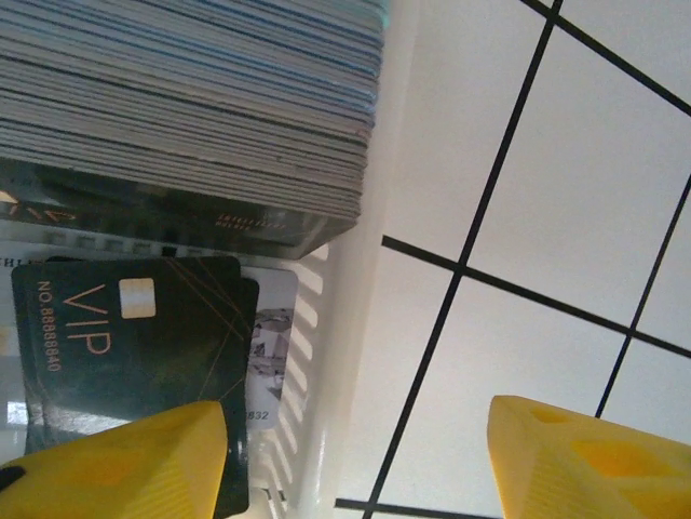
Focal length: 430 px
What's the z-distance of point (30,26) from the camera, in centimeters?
6.6 cm
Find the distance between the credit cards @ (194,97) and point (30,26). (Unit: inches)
1.0 in
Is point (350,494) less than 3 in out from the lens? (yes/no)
no
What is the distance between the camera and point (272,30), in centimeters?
7.6 cm
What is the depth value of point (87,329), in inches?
4.5 in
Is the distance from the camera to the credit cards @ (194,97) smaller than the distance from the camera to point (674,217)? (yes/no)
yes
